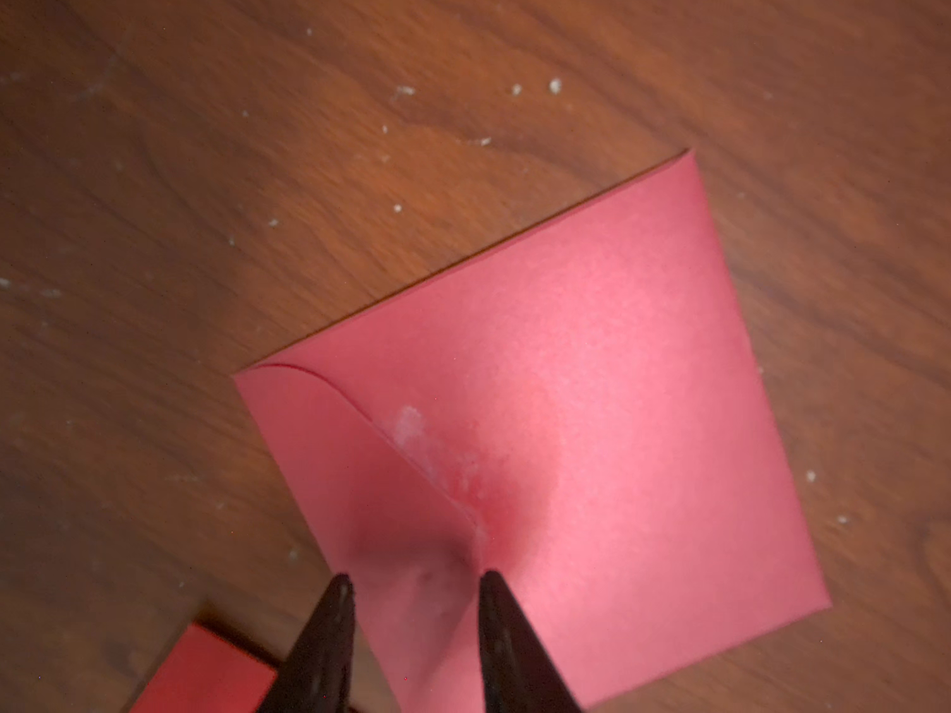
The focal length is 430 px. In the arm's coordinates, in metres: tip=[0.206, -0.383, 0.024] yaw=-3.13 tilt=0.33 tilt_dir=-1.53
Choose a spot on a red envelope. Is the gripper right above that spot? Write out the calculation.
Red envelope: pixel (528, 422)
Where the gripper would land: (421, 559)
Gap right in the picture ≈ 0.024 m
Gap up in the picture ≈ 0.033 m
Picture right, in the arm's axes = (cos(yaw), sin(yaw)) = (cos(-3.13), sin(-3.13)) = (-1.000, -0.012)
Picture up, in the arm's axes = (-sin(yaw), cos(yaw)) = (0.012, -1.000)
Move = gap right * picture right + gap up * picture up = 0.024 * (-1.000, -0.012) + 0.033 * (0.012, -1.000) = (-0.024, -0.033) m
Goal = tip + move = (0.206, -0.383) + (-0.024, -0.033) = (0.182, -0.416) m
Distance to move = sqrt((-0.024)^2 + (-0.033)^2) = 0.041 m
Lined up (within 0.02 m)? 0.041 >= 0.02, so no
